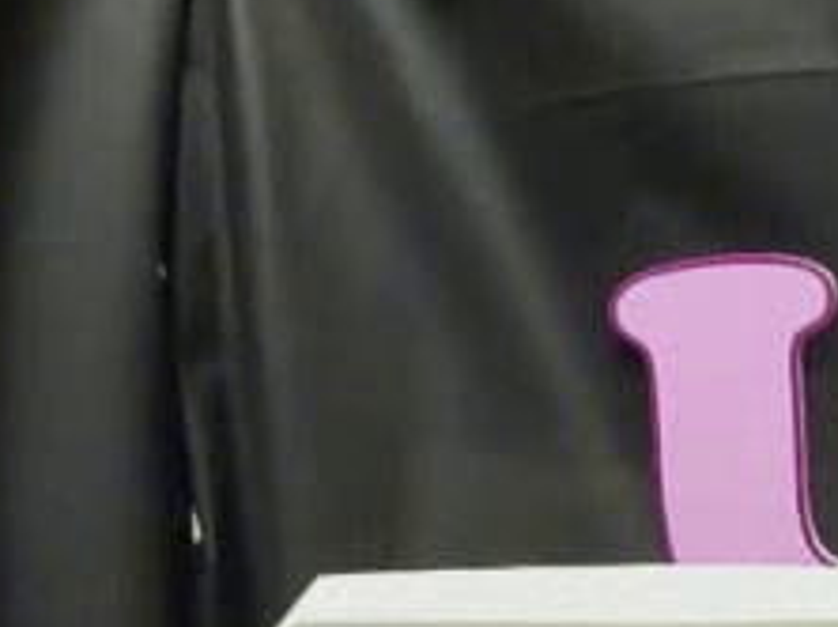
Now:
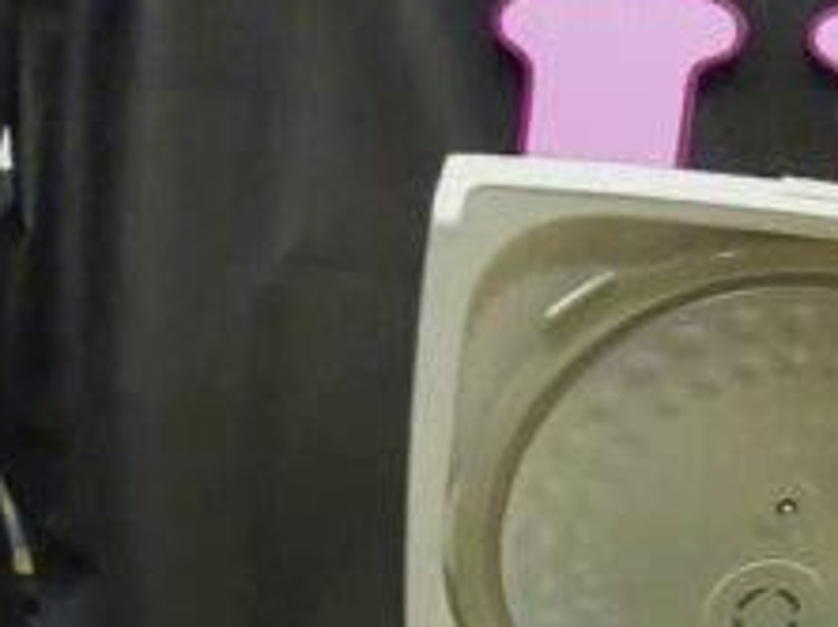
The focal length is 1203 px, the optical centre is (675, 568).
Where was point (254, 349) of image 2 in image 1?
out of view
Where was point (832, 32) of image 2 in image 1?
out of view
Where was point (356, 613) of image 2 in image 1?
out of view
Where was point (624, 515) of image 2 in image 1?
out of view
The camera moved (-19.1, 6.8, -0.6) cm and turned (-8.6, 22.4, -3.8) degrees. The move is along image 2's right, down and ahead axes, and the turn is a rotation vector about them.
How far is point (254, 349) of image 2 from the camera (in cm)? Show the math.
Match in image 1: out of view, so can't triangulate
Estimated depth: about 60.8 cm
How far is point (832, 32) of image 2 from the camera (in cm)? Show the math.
Match in image 1: out of view, so can't triangulate
Estimated depth: about 63.3 cm
